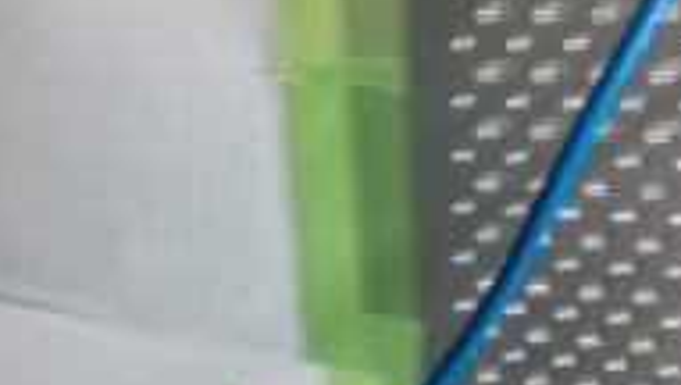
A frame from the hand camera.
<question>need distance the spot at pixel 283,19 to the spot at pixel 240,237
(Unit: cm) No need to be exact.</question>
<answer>9 centimeters</answer>
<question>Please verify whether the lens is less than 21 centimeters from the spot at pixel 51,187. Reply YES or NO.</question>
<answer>NO</answer>
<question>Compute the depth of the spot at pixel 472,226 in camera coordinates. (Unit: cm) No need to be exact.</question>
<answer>40 centimeters</answer>
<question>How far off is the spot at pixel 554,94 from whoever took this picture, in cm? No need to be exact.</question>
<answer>38 centimeters</answer>
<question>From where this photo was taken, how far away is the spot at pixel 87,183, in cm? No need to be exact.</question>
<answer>47 centimeters</answer>
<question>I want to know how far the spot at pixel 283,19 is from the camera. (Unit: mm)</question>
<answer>405 millimeters</answer>
